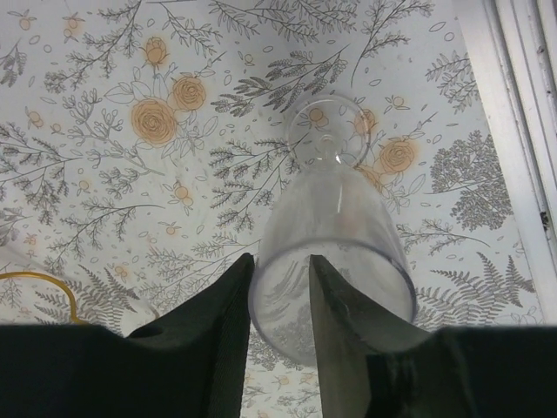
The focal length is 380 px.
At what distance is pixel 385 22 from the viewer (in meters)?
0.269

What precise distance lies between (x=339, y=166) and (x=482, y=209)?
0.128m

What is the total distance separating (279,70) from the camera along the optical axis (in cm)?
29.0

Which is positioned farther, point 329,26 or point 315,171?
point 315,171

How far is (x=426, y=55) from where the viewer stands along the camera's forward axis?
0.900 feet

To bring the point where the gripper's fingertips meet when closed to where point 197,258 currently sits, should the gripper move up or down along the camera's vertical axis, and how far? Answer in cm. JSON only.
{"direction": "down", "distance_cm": 2.8}

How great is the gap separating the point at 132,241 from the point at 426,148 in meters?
0.283

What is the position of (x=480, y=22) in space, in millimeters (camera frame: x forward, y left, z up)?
(266, -144, 133)

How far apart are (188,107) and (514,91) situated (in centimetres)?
25.9

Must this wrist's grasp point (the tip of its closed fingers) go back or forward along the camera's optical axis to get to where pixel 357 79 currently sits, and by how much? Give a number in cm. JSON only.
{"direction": "forward", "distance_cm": 13.8}

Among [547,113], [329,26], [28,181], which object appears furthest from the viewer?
[28,181]

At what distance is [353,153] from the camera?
31.0cm

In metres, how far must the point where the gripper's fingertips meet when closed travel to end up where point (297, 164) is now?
0.180

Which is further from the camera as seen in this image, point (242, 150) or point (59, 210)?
point (59, 210)

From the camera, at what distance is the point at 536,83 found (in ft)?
0.945

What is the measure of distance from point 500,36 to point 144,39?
267 millimetres

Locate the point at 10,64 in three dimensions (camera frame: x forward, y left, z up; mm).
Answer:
(312, 222, 119)

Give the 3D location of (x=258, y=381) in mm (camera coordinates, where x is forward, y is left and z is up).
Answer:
(430, 24, -199)

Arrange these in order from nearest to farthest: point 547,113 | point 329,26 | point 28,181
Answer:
point 329,26 → point 547,113 → point 28,181

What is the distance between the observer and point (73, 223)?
36.9cm

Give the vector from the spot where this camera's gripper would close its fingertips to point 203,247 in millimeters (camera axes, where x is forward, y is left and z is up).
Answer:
(215, 74, -17)

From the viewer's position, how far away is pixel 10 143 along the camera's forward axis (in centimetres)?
34.1

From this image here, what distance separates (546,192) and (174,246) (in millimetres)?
340

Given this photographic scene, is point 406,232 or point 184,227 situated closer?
point 406,232

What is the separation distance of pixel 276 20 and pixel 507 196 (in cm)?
23.4

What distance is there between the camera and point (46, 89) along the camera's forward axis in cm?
31.7

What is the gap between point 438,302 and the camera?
1.181 ft
